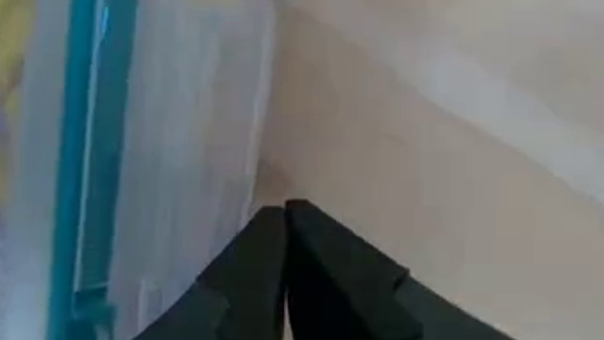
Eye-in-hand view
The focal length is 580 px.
- What's the distance from my viewpoint to pixel [492, 267]? Reply in plain English.
- Approximately 12.8 centimetres.
- Please report the distance between the lens and pixel [506, 2]. Reply in plain English.
- About 11.7 centimetres.
- From the camera's point of view, how much farther is pixel [461, 224] than pixel [247, 276]? Reply in plain English.
- It's 5.6 centimetres farther away.
- More than 8.7 centimetres between the camera and pixel [390, 72]? Write 1 for yes and 0 for no.
- 1
- Ranking pixel [417, 328] and pixel [579, 52] by distance from the camera, which comes out farther? Reply in plain English.
- Looks like pixel [579, 52].
